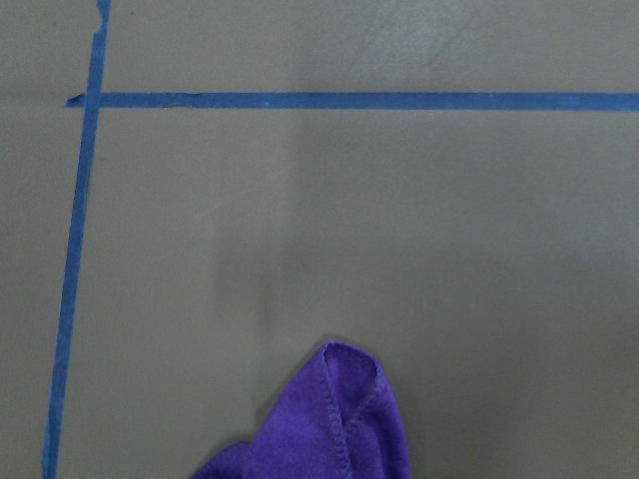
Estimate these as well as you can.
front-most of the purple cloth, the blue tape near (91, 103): the purple cloth
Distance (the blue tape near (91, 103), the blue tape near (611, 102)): 0.31 meters
